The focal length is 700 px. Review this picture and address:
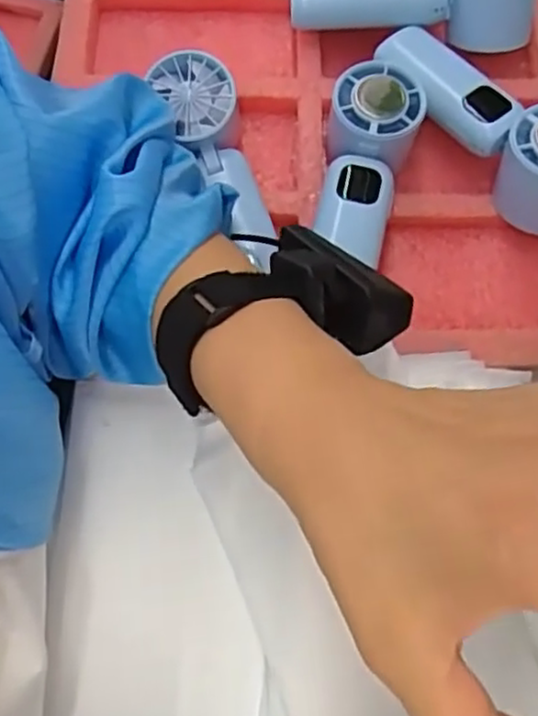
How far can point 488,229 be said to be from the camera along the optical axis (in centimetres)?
41.7

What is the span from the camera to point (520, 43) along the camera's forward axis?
0.412m

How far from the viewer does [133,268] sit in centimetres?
30.0

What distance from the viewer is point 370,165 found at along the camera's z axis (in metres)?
0.385

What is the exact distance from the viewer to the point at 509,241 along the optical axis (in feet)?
1.361

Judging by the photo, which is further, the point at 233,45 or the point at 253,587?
the point at 233,45

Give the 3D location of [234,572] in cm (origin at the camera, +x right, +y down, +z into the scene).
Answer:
(-1.8, 11.0, 38.8)

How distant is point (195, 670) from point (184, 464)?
10.5cm

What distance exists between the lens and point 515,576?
17.7 centimetres

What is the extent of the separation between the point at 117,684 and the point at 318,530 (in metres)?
0.230

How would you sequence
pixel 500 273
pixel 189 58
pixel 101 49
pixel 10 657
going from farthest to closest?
pixel 101 49
pixel 500 273
pixel 189 58
pixel 10 657

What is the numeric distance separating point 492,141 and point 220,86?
15.7 centimetres

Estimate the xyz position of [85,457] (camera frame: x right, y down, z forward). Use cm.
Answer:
(-10.2, 5.3, 40.0)

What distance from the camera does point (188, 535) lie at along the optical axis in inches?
15.67

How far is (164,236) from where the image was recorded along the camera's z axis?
0.988ft

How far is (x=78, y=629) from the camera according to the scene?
38.7cm

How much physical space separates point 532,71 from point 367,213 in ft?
0.527

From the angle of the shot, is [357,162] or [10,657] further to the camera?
[357,162]

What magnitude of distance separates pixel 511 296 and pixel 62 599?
0.297 meters

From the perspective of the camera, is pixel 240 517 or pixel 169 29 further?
pixel 169 29

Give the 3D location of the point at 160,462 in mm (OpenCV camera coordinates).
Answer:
(-60, 56, 399)

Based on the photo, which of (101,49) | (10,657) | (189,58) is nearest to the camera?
(10,657)

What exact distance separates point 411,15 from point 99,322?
0.875ft
